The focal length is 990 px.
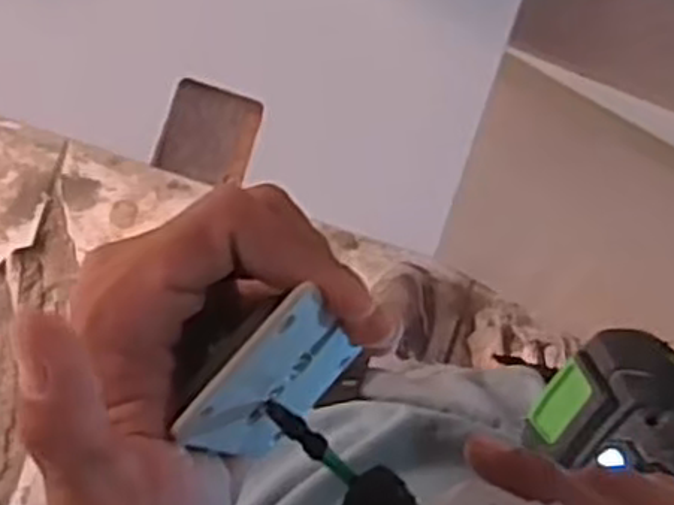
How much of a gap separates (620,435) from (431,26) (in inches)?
10.17

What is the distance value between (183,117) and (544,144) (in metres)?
0.82

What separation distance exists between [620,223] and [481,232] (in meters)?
0.21

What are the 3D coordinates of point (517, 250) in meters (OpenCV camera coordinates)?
(0.251, -0.003, 1.376)

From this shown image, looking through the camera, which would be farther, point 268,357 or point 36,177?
point 36,177

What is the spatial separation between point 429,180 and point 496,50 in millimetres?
81

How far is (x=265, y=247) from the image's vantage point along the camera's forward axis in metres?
0.27

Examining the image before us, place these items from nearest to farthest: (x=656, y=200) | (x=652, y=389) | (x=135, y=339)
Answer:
1. (x=135, y=339)
2. (x=652, y=389)
3. (x=656, y=200)

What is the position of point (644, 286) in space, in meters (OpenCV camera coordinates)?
(0.385, 0.042, 1.243)

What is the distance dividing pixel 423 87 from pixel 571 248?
808mm

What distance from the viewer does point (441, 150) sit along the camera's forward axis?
0.56 m

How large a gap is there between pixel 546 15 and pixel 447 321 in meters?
0.83

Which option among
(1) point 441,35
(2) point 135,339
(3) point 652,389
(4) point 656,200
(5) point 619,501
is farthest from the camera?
(4) point 656,200

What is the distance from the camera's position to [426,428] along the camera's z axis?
0.47 m

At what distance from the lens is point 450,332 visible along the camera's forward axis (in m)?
1.37

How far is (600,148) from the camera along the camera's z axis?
49.07 inches

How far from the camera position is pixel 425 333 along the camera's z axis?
4.483ft

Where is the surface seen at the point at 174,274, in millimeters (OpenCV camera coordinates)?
(-43, 6, 259)

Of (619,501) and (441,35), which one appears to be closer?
(619,501)

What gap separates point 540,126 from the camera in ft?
4.28

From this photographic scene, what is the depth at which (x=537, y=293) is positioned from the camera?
1370 millimetres

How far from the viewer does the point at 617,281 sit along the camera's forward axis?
4.202 feet

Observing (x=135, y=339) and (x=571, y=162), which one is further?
(x=571, y=162)
